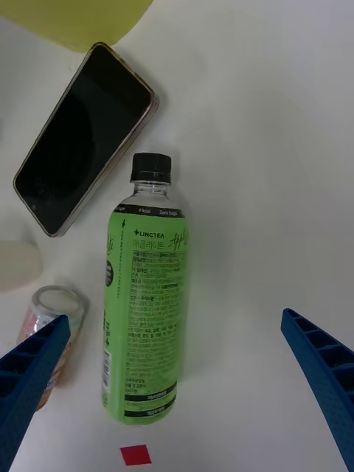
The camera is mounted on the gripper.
Operator: Determine the length of the green bottle at (147, 245). I need it in mm. Leave out the unit.
Robot: 200
Operator: Of the black phone at (105, 105) and the green bottle at (147, 245), which one is farther from the camera?
Robot: black phone
Operator: open gripper how much for the black cap at (143, 166) in mm? Leave out the unit.
Robot: 28
